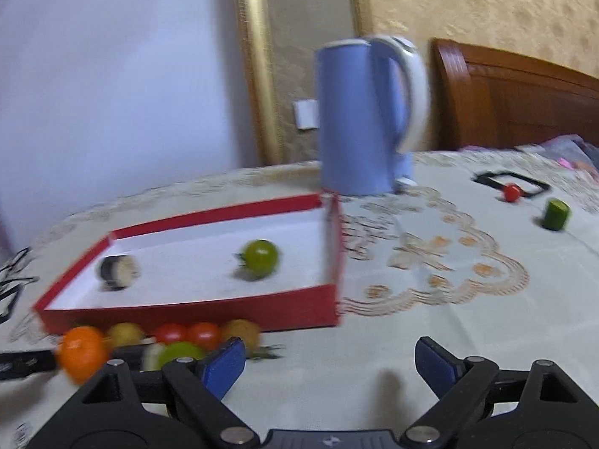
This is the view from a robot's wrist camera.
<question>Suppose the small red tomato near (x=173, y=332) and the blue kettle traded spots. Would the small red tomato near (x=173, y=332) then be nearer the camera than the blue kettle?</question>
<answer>no</answer>
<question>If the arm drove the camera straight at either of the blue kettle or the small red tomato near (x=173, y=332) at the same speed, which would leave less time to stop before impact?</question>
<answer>the small red tomato</answer>
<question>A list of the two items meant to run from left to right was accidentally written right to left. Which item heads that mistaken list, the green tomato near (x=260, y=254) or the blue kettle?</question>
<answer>the blue kettle</answer>
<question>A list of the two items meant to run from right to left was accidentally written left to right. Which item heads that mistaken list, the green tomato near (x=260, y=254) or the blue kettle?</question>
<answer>the green tomato</answer>
